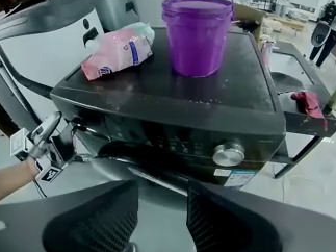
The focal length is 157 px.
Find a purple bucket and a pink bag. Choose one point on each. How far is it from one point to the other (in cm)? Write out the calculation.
Purple bucket: pixel (196, 32), depth: about 30.6 cm
Pink bag: pixel (117, 52), depth: about 38.6 cm
Offset across the image: about 18.8 cm
Depth offset = 38.6 - 30.6 = 8.0 cm
Total distance = sqrt(offset across the image^2 + depth offset^2) = sqrt(18.8^2 + 8.0^2) = 20.4 cm
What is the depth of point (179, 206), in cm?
85.3
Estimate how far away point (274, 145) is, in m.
0.27
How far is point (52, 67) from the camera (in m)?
0.56
